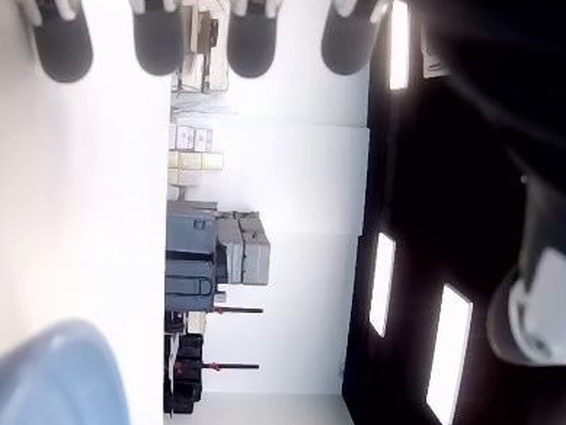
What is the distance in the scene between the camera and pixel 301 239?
496.2cm

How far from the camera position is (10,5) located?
0.339 ft

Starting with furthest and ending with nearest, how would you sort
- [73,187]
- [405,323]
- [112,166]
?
1. [405,323]
2. [112,166]
3. [73,187]

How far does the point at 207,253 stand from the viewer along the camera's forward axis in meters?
4.347

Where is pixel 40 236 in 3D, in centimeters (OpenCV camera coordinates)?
(-6.0, 0.5, 14.2)

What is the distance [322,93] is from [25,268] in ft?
14.972

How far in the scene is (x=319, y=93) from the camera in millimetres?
4586

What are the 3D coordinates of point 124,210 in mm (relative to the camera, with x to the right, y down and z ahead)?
(-72, -1, 272)

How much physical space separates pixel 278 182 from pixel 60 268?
15.315 ft

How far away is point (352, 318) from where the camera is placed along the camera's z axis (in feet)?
16.971

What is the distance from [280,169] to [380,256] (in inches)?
41.93

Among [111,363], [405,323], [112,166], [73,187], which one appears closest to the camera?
[111,363]

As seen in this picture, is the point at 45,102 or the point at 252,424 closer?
the point at 45,102

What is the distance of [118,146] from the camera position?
240 mm

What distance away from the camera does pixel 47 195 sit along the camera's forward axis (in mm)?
146

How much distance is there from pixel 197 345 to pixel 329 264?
1392 millimetres

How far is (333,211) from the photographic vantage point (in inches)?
192.91

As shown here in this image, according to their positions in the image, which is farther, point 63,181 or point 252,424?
point 252,424

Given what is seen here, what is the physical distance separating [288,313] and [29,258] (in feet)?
16.776

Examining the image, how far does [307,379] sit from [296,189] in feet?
5.861

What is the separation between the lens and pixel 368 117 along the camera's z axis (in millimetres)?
4636

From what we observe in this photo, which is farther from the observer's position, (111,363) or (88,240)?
(88,240)

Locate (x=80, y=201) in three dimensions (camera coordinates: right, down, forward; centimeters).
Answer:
(-6.4, -0.4, 18.5)
